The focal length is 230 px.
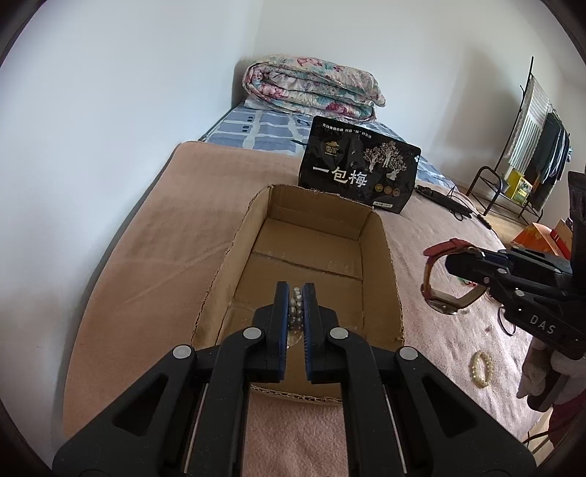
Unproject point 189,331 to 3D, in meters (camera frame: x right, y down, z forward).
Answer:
(-0.108, 0.103, 0.200)

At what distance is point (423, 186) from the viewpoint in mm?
614

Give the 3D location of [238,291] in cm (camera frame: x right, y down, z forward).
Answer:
(-6.4, 6.9, 24.7)

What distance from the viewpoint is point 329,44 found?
1.137m

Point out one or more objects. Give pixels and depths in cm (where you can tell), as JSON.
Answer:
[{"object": "open cardboard box", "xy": [381, 264], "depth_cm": 26.5}, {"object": "white pearl necklace", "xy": [295, 305]}, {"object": "clothes rack", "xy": [527, 147]}, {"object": "pearl bracelet", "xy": [480, 367]}, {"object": "red-strapped watch", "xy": [439, 289]}, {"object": "black snack bag", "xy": [359, 173], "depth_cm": 42.0}]

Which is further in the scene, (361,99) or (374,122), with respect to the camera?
(374,122)

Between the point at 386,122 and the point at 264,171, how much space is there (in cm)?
151.7

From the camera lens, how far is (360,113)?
1064 millimetres

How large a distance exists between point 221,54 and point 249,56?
68.3 centimetres

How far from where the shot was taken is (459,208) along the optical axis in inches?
21.58

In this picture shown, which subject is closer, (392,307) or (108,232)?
(392,307)

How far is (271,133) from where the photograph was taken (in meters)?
0.733

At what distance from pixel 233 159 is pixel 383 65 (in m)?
1.504

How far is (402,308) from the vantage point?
274mm

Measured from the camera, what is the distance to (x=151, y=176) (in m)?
0.370

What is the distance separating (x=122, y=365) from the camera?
14.8cm

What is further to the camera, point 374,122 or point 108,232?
point 374,122

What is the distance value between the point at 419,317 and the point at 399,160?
0.999 ft
